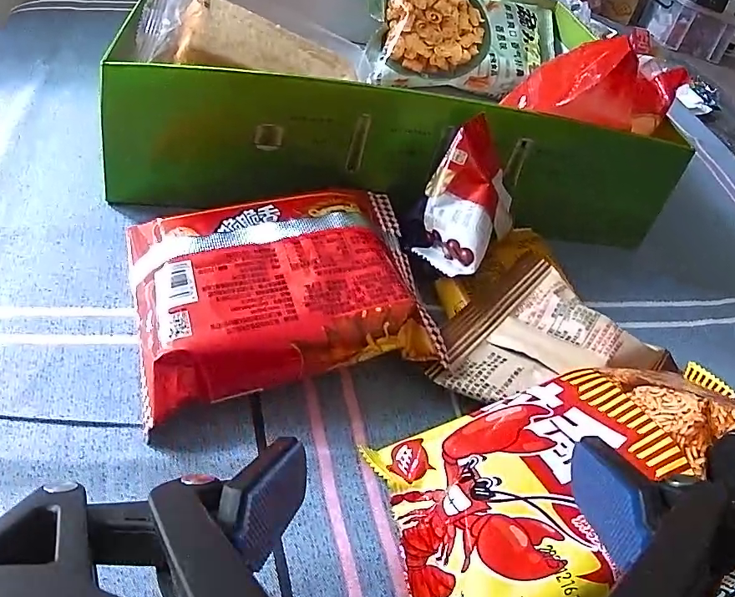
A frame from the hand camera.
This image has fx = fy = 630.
The depth of the surface at (265, 345) is 19.7 cm.
The scene depth at the surface at (67, 341) is 20.8 cm.
The surface at (93, 471) lies at roughly 17.6 cm from the camera.
As for the surface at (704, 169) and the surface at (76, 327), the farther away is the surface at (704, 169).
